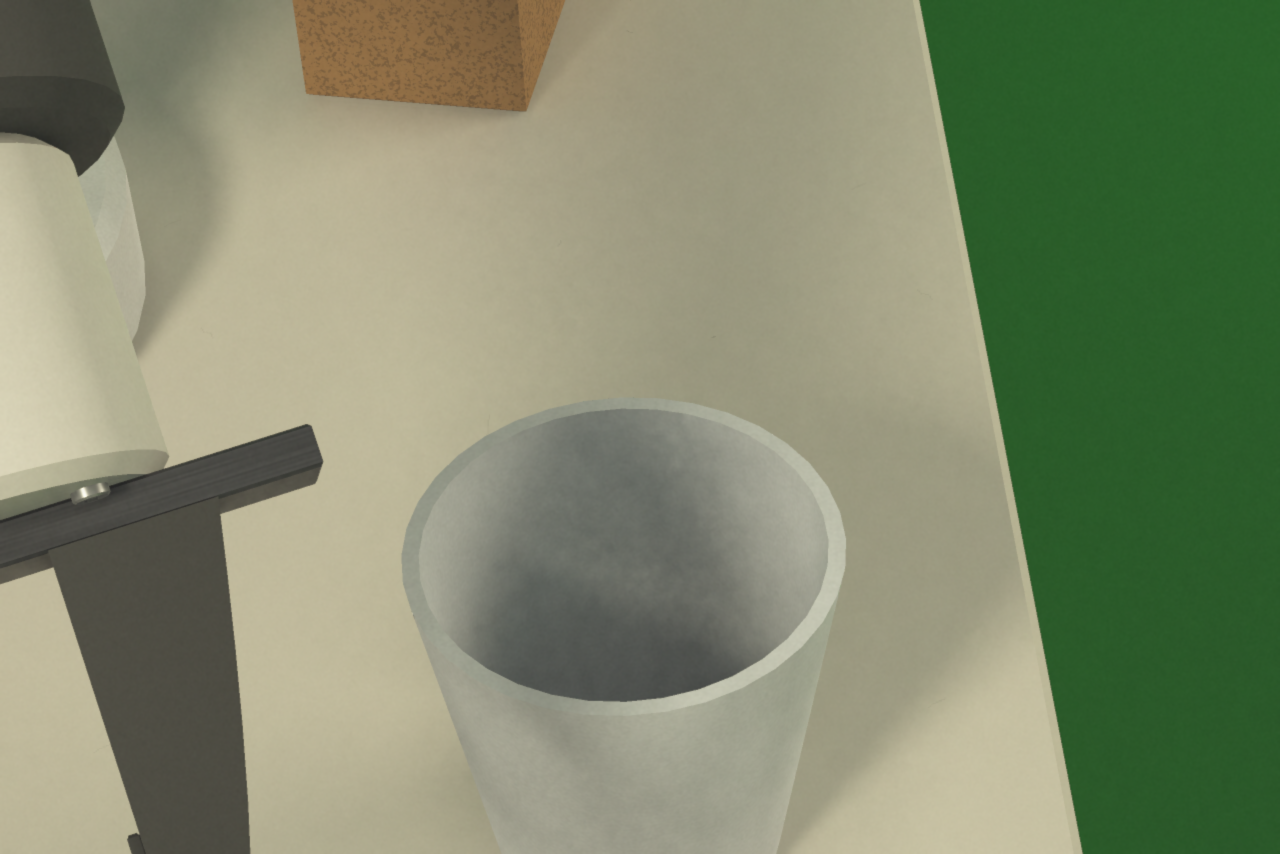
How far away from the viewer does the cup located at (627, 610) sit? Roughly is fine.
Approx. 541mm.
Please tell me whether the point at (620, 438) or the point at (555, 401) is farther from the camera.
The point at (555, 401).
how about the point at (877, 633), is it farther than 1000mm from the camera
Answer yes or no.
No.
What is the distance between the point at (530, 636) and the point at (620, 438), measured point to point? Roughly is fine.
Approx. 44mm.
